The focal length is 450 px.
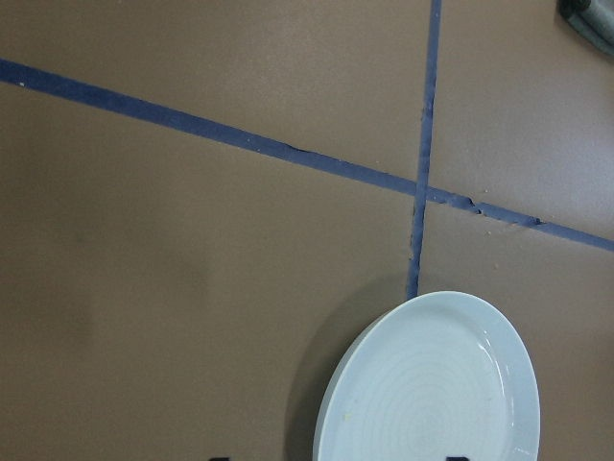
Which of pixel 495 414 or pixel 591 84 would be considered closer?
pixel 495 414

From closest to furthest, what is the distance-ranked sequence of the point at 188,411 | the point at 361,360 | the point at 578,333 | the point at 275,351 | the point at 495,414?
the point at 188,411
the point at 275,351
the point at 361,360
the point at 495,414
the point at 578,333

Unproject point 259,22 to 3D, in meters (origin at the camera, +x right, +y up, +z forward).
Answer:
(-0.027, 0.120, 0.254)

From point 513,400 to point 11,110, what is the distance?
36.1 centimetres

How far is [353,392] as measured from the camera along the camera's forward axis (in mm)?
268

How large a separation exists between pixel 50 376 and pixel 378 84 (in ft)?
0.807

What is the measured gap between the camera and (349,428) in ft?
0.872

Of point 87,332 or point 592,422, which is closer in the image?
point 87,332

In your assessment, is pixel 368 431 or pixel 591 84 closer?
pixel 368 431

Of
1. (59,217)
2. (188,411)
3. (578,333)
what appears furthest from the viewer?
(578,333)

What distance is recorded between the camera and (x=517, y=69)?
14.33 inches

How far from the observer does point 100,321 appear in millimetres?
206

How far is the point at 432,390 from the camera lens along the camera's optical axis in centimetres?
29.9

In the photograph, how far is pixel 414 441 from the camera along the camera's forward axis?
289 millimetres

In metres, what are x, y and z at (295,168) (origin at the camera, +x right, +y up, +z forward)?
(-0.007, 0.038, 0.260)

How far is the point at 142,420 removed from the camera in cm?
21.3

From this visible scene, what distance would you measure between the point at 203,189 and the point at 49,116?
76 millimetres

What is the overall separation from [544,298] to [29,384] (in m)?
0.360

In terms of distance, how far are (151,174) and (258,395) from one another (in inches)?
5.08

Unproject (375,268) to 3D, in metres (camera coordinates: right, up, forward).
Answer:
(0.043, -0.022, 0.284)

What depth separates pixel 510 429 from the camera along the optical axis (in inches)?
13.02

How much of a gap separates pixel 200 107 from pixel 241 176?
0.041 meters

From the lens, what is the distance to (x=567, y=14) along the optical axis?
398 mm
